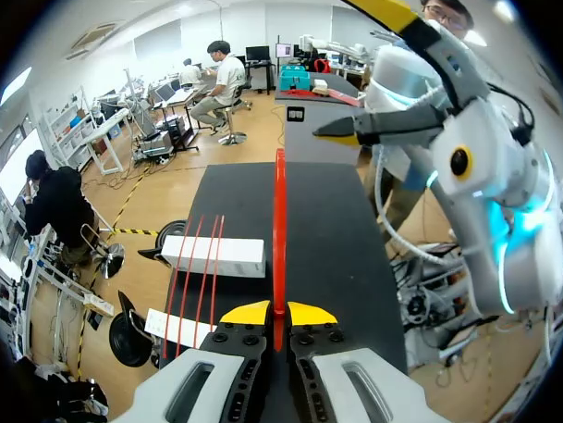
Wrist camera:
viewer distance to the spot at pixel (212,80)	3.5 meters
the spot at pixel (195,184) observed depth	2.0 meters
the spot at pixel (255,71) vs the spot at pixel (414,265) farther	the spot at pixel (255,71)
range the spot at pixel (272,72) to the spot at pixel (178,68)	2.6 meters
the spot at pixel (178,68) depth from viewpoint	3.6 meters
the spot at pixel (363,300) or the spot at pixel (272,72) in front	the spot at pixel (363,300)
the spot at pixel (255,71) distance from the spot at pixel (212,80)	1.0 meters
